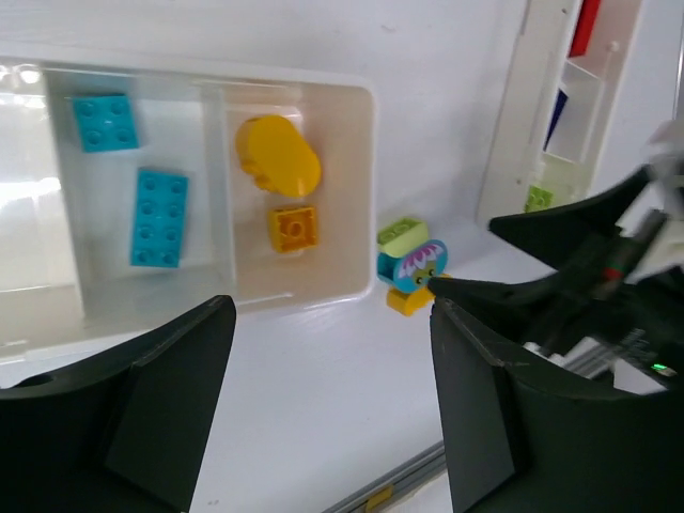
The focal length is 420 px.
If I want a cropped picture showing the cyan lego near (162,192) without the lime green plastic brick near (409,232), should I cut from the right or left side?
Right
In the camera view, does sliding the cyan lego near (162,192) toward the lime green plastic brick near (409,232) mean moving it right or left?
Right
